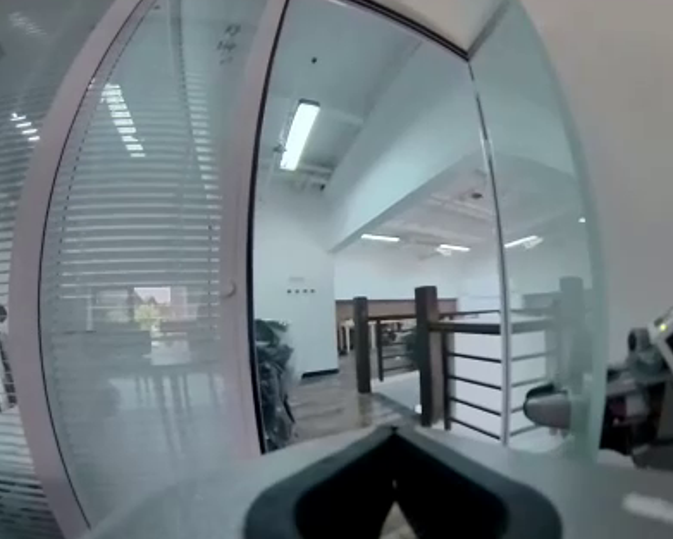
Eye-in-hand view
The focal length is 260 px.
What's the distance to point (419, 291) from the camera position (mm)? The depth is 1963 millimeters.
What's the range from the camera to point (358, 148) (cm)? It's about 311.9 centimeters away.
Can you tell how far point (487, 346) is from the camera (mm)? Estimated at 1449 millimeters.
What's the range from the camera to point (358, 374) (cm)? 298.8 centimeters, roughly.
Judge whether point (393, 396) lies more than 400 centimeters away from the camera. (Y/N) N
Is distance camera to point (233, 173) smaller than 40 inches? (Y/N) Y
